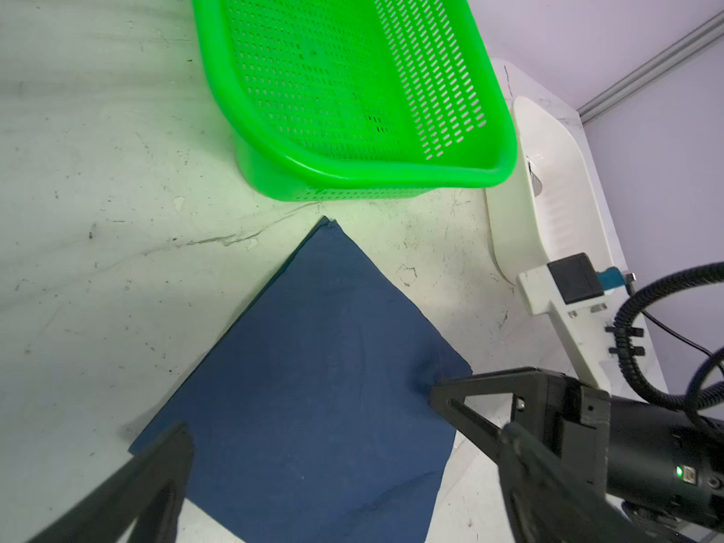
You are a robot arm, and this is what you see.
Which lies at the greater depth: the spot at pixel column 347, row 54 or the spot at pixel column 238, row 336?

spot at pixel column 347, row 54

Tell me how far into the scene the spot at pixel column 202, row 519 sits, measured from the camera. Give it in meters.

0.170

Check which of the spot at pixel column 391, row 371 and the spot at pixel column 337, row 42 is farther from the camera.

spot at pixel column 337, row 42

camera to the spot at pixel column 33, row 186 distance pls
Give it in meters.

0.169

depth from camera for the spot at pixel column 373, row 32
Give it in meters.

0.379

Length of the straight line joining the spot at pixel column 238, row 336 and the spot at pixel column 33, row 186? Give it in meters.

0.143

